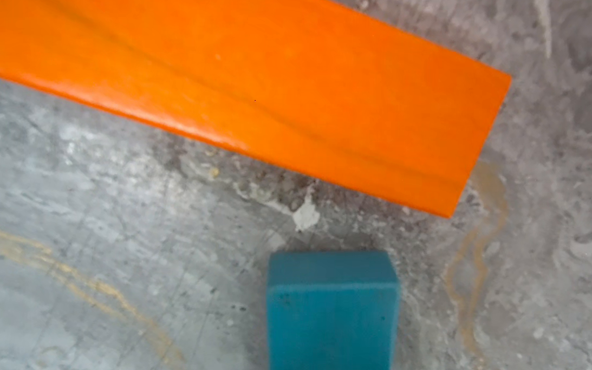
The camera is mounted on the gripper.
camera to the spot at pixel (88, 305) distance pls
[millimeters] 101 mm
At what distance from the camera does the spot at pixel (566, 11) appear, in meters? 0.074 m
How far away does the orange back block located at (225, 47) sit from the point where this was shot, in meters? 0.070 m
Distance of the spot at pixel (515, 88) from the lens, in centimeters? 7.9 cm
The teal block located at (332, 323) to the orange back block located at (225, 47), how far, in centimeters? 5.5 cm
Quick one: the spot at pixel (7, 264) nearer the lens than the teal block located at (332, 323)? No
